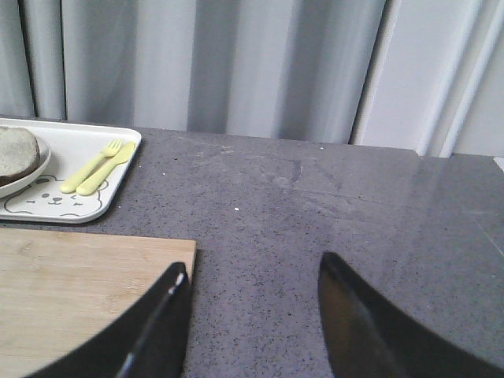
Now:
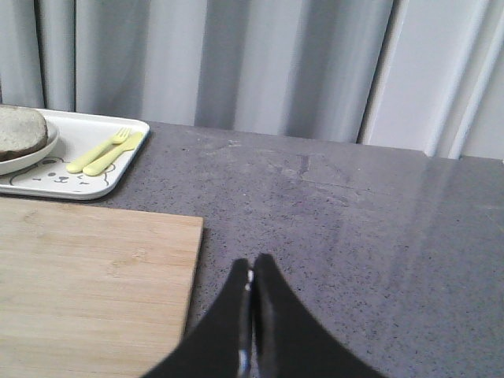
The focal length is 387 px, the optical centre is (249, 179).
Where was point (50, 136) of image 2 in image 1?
[42, 154]
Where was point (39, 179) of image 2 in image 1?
[33, 201]
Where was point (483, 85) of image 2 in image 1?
[475, 85]
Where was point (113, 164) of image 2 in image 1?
[106, 181]
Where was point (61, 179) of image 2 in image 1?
[54, 201]
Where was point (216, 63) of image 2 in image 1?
[206, 67]
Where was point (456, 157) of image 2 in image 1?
[447, 156]
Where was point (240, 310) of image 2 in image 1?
on the gripper
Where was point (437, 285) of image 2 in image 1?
[422, 303]
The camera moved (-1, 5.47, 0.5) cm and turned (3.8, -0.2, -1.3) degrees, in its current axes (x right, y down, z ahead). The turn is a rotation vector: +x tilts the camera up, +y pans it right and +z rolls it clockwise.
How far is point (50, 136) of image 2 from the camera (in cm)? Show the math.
In image 1: (42, 154)
Lens distortion: small
With the camera's turn undone = (42, 154) rotated by (-3.8, 0.2, 1.3) degrees = (45, 175)
Parallax in y = 175 - 136 = 39 px
Pixels from centre = 175 - 179 = -4 px
Depth = (focal length · move down - pixels from centre · move ahead) / parallax = (387 · 5.47 - (-4) · 0.5) / 39 = (2116.89 - (-2)) / 39 = 2118.89 / 39 = 54.3 cm
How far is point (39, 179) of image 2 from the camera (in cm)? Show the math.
In image 1: (33, 201)
Lens distortion: small
With the camera's turn undone = (33, 201) rotated by (-3.8, 0.2, 1.3) degrees = (33, 222)
Parallax in y = 222 - 179 = 43 px
Pixels from centre = 222 - 179 = 43 px
Depth = (focal length · move down - pixels from centre · move ahead) / parallax = (387 · 5.47 - 43 · 0.5) / 43 = (2116.89 - 21.5) / 43 = 2095.39 / 43 = 48.7 cm
